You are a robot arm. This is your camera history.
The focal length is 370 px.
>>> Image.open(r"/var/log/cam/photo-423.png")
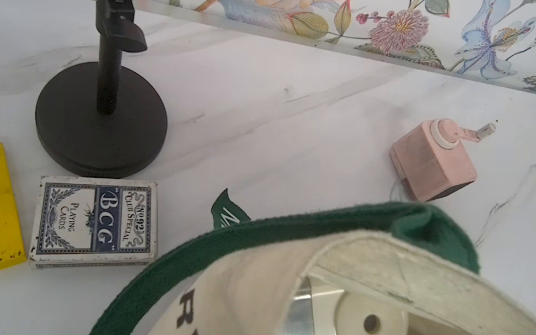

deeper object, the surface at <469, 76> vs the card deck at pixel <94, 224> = surface at <469, 76>
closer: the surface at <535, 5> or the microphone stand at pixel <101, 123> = microphone stand at pixel <101, 123>
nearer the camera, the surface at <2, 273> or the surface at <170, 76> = surface at <2, 273>
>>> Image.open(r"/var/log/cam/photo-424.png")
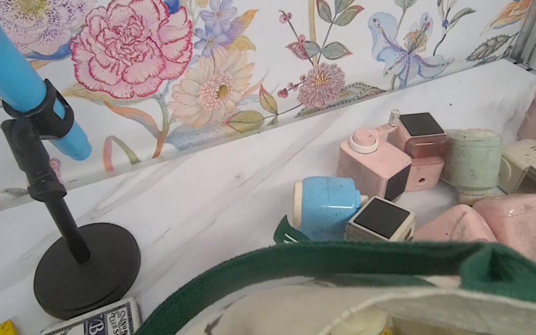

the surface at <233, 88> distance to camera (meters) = 0.562
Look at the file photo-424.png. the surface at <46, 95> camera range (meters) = 0.312
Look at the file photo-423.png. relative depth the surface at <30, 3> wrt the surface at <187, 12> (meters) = -0.081
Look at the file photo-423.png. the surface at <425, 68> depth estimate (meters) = 0.607
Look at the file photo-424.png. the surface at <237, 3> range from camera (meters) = 0.494
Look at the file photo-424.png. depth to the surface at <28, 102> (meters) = 0.297
